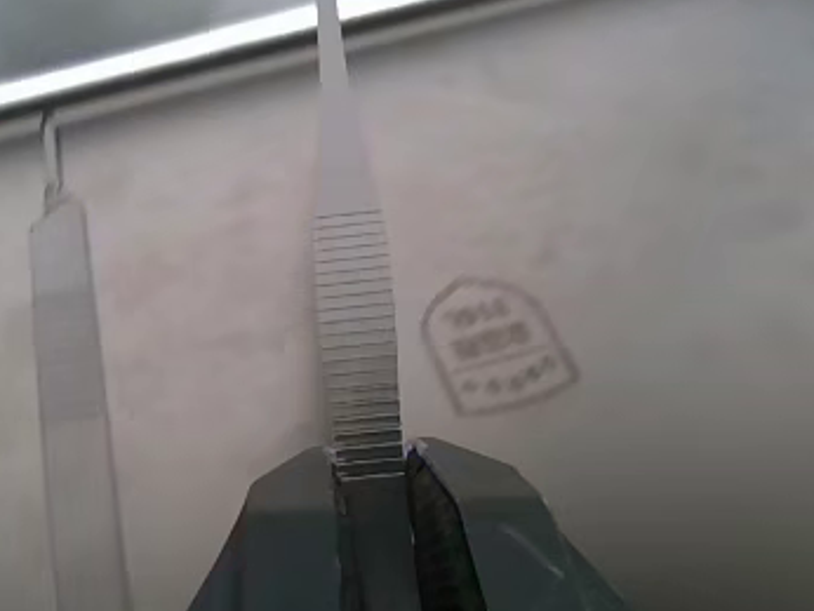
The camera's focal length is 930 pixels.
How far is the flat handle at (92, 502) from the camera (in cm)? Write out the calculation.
True size ≈ 1.0 cm
Edges: (46, 505), (119, 501)
Size in the image = √((119 - 46)² + (505 - 501)²) = 73 px
Depth = focal length · true size / size in the image = 930 · 1.0 / 73 = 12.7 cm
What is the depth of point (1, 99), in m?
0.160
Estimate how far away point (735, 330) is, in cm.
13.7
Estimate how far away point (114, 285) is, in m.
0.144
